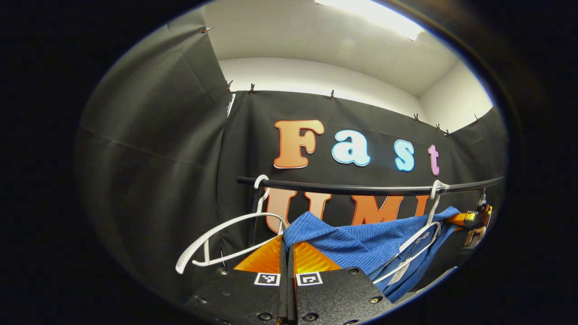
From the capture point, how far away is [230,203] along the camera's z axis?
0.701m

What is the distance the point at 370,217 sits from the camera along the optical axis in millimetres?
633

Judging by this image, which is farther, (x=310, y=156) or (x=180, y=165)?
(x=310, y=156)

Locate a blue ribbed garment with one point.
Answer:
[361, 243]

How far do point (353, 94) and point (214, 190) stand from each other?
1.213 m

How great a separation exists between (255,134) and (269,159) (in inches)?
7.51

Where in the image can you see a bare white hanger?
(216,237)

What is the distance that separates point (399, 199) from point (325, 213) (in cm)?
46.3

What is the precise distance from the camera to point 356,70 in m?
1.140

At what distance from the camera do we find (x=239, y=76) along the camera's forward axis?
0.956 m

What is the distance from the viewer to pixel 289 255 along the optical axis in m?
0.095

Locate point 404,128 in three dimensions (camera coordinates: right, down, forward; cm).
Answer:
(82.8, -29.0, 75.2)

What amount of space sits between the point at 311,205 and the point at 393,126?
80.4cm

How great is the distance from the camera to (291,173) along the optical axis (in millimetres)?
706

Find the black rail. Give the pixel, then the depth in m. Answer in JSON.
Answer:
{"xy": [361, 188], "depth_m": 0.211}

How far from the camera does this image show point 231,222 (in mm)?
205

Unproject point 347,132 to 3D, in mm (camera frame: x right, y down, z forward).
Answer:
(341, -207, 763)

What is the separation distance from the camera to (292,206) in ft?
2.186

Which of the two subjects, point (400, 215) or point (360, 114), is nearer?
point (400, 215)
